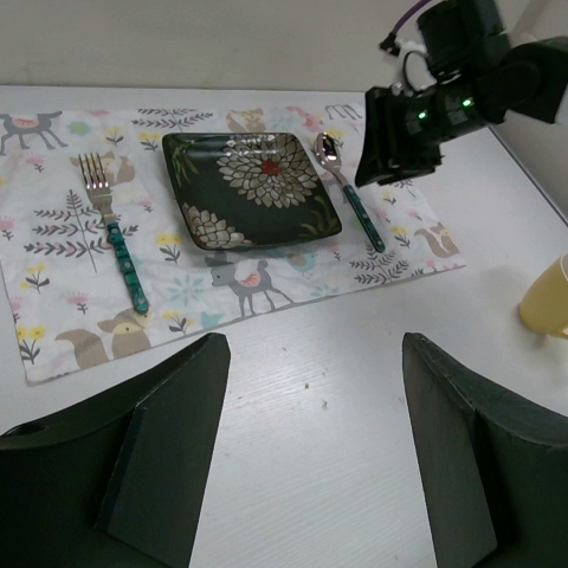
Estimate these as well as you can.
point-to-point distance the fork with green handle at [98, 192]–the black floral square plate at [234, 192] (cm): 16
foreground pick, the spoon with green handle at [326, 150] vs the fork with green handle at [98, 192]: fork with green handle
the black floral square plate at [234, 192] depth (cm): 59
